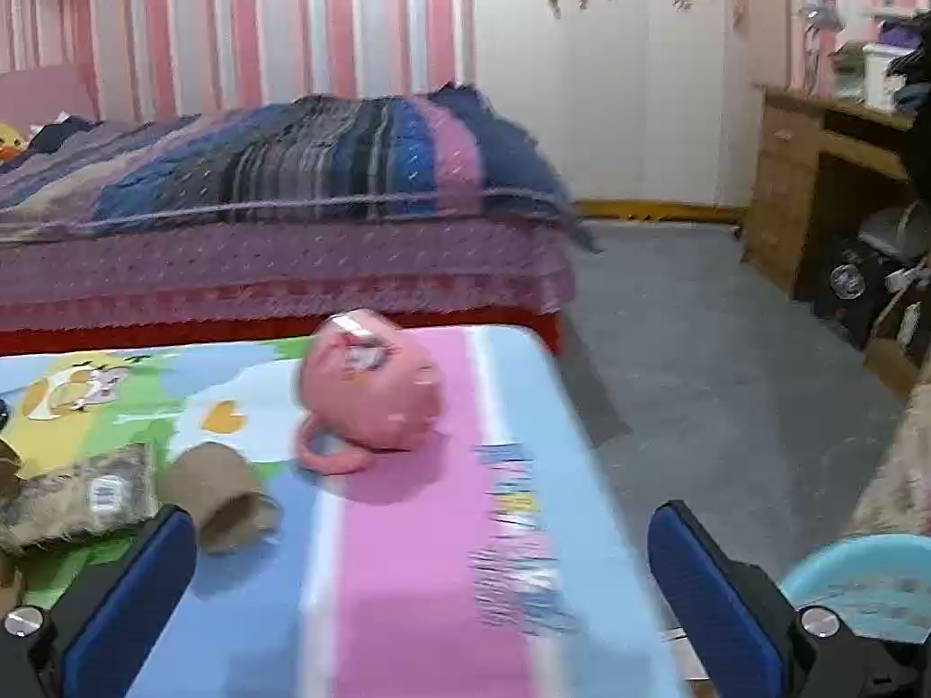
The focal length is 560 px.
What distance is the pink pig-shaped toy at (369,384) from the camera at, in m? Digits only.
0.319
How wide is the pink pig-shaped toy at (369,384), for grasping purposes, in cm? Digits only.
8.9
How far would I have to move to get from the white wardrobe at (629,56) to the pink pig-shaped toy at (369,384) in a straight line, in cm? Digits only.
238.4
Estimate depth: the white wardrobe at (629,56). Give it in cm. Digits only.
208.2
